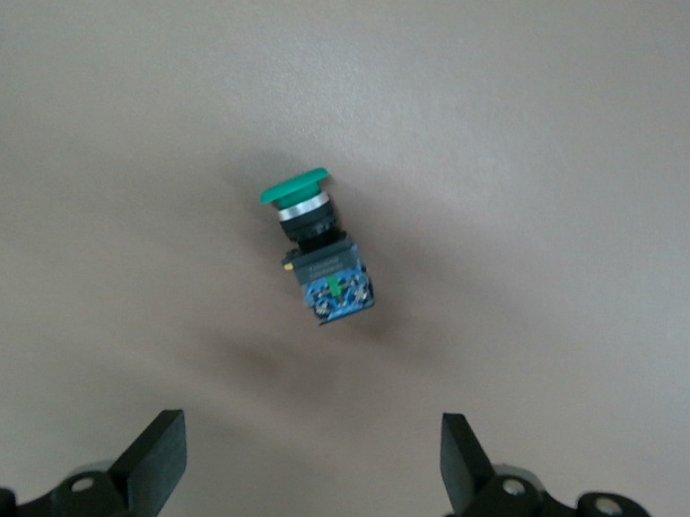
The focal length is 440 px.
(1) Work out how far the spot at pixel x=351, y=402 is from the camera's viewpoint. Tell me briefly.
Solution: It's roughly 27.4cm from the lens.
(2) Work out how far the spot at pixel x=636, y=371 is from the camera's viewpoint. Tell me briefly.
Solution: It's roughly 26.4cm from the lens.
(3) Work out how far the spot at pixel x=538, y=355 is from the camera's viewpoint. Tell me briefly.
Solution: It's roughly 26.4cm from the lens.
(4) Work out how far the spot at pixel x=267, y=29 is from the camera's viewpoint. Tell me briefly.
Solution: It's roughly 23.2cm from the lens.
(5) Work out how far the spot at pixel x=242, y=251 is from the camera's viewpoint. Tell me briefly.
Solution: It's roughly 25.7cm from the lens.
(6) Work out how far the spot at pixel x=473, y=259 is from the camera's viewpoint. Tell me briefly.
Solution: It's roughly 25.3cm from the lens.
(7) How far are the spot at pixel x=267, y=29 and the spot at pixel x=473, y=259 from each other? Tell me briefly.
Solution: My estimate is 17.0cm.
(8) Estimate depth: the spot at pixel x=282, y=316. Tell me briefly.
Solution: Depth: 26.5cm.
